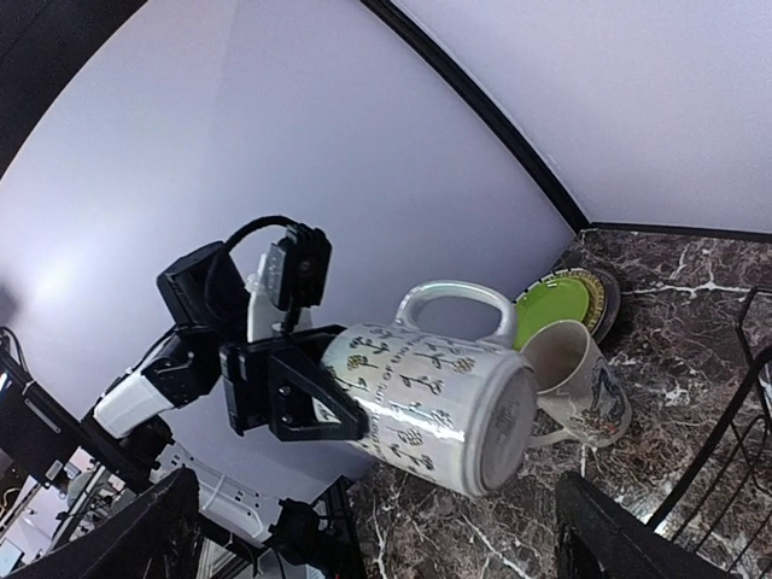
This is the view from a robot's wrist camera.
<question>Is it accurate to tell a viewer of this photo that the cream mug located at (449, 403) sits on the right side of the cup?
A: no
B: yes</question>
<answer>A</answer>
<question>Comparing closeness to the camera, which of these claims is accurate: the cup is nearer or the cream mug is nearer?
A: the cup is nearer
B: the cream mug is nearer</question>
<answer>B</answer>
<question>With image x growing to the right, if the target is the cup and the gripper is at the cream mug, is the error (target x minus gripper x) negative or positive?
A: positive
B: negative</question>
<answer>A</answer>
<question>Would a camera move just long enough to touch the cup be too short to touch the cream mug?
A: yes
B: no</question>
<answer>B</answer>
